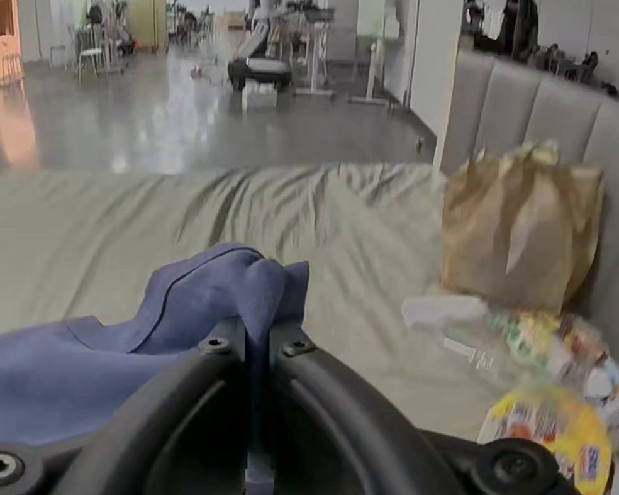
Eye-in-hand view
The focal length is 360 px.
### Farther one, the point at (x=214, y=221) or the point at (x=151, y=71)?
the point at (x=151, y=71)

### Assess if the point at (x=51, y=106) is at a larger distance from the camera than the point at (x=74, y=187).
yes

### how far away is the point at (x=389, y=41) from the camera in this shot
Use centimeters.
344.8 cm

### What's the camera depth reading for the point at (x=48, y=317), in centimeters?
45.9 cm

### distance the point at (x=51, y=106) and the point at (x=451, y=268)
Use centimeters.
429.6 cm

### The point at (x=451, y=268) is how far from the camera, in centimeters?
60.1 cm

